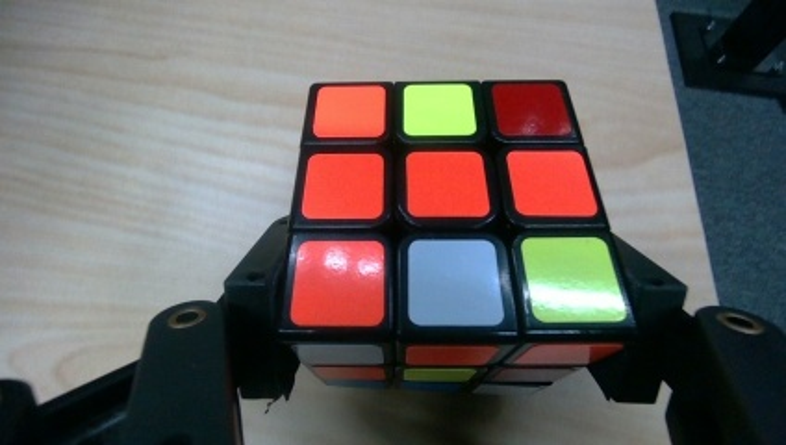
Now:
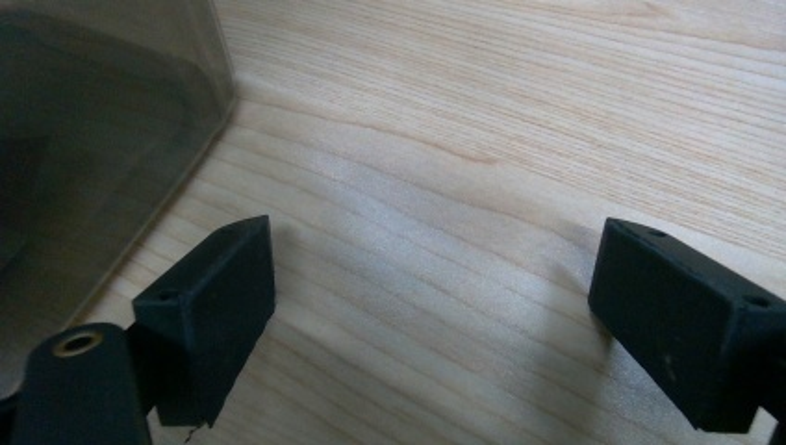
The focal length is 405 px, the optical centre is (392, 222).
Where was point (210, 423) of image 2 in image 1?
on the gripper
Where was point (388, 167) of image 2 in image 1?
[93, 72]
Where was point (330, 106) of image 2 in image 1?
[54, 42]
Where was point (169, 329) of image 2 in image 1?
on the gripper
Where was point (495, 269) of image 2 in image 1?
[158, 115]
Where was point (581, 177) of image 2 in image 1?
[225, 57]
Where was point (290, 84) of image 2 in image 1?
[22, 31]
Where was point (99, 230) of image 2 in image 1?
out of view
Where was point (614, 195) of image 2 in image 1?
[244, 63]
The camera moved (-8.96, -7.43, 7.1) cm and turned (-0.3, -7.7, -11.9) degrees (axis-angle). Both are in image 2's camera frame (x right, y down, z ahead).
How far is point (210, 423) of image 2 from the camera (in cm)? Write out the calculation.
In image 1: it moves with the camera, so can't triangulate
Estimated depth ≈ 6.5 cm
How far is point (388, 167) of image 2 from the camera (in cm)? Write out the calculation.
In image 1: (93, 72)
Lens distortion: small
Corrected for the turn = (93, 72) rotated by (0.3, 7.7, 11.9) degrees = (202, 33)
Shift in x = 202 - 388 = -186 px
Pixels from centre = 202 - 392 = -190 px
Depth = (focal length × move right - pixels from centre × move ahead) / shift = (405 × (-8.96) - (-190) × 7.1) / (-186) = (-3628.8 - (-1349)) / (-186) = -2279.8 / (-186) = 12.3 cm
